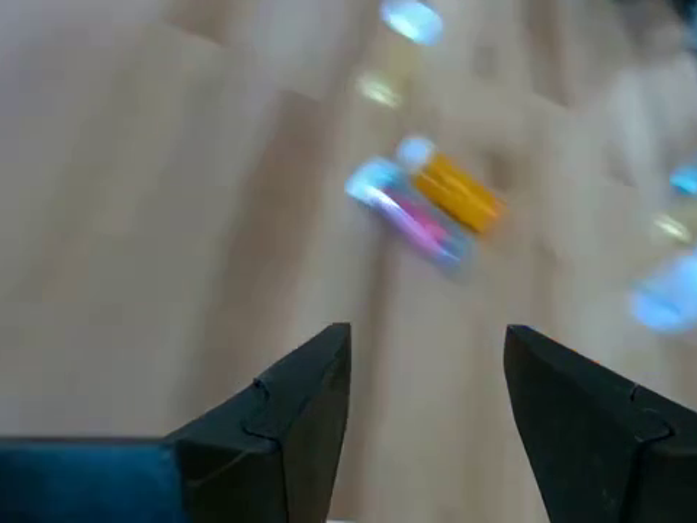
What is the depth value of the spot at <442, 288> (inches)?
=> 10 in
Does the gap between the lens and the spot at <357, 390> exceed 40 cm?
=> no
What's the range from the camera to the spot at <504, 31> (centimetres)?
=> 40 cm
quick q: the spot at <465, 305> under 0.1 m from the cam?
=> no
